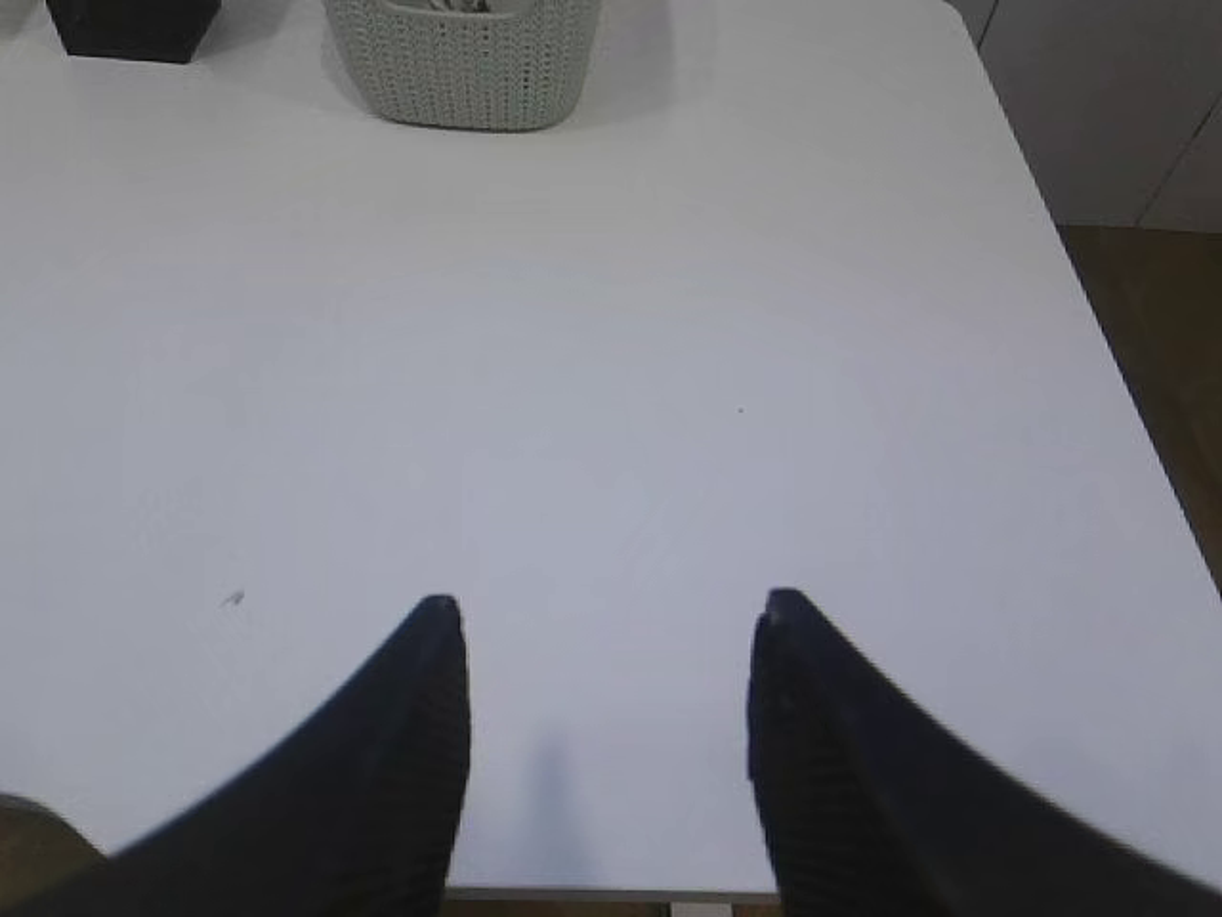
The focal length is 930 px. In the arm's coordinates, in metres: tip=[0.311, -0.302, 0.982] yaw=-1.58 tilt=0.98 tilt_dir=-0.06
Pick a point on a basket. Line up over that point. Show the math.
Basket: pixel (466, 58)
Going straight down, the gripper lands at: (551, 854)
Offset right in the picture ≈ -0.050 m
Offset up in the picture ≈ 0.380 m
Picture right, in the arm's axes = (cos(yaw), sin(yaw)) = (cos(-1.58), sin(-1.58)) = (-0.009, -1.000)
Picture up, in the arm's axes = (-sin(yaw), cos(yaw)) = (1.000, -0.009)
Move = offset right · picture right + offset up · picture up = -0.050 · (-0.009, -1.000) + 0.380 · (1.000, -0.009) = (0.380, 0.047) m
New position = tip + move = (0.311, -0.302) + (0.380, 0.047) = (0.691, -0.255) m
Distance to move = √(0.380² + 0.047²) = 0.383 m
Already lined up (within 0.02 m)? 0.383 ≥ 0.02, so no
